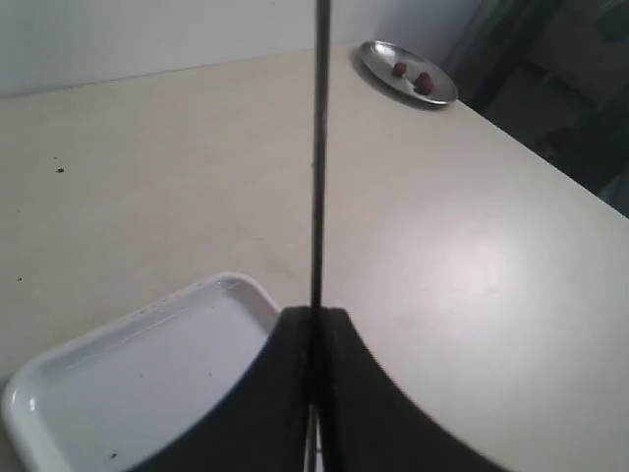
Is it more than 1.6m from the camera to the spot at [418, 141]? Nope.
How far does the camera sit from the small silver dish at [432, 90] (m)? From where the picture was taken, the small silver dish at [432, 90] is about 0.879m away.
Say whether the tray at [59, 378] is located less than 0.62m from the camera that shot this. Yep.
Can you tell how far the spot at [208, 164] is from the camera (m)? The distance between the lens and the spot at [208, 164] is 0.506m.
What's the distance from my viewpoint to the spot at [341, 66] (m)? The spot at [341, 66] has a depth from the camera of 0.811m.
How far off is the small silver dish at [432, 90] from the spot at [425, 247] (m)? Going straight from the spot at [425, 247] to the small silver dish at [432, 90] covers 0.439m.
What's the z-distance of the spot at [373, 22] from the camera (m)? The depth of the spot at [373, 22] is 0.907m.
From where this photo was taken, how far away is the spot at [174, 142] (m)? From where the picture was taken, the spot at [174, 142] is about 0.513m away.
